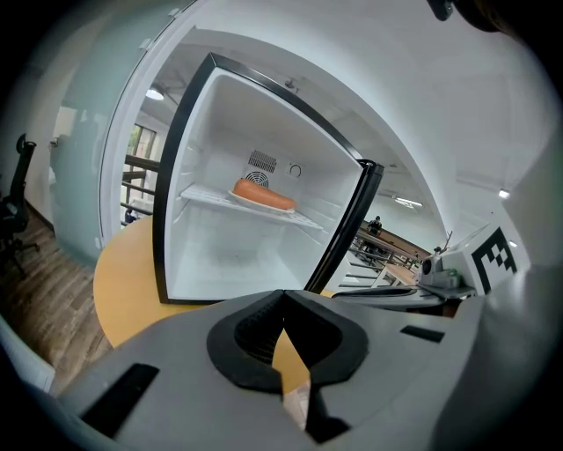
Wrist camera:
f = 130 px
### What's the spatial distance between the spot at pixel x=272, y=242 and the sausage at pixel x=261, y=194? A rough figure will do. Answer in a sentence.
A straight line from the spot at pixel x=272, y=242 to the sausage at pixel x=261, y=194 would be 11 inches long.

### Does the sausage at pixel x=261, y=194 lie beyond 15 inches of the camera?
no

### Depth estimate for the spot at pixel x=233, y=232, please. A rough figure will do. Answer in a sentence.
Along the camera's viewing axis, the spot at pixel x=233, y=232 is 17 inches out.

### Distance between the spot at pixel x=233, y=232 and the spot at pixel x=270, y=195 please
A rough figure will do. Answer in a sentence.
Going straight from the spot at pixel x=233, y=232 to the spot at pixel x=270, y=195 covers 9 inches.

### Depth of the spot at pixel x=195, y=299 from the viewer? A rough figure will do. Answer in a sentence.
The range from the camera to the spot at pixel x=195, y=299 is 9 inches.

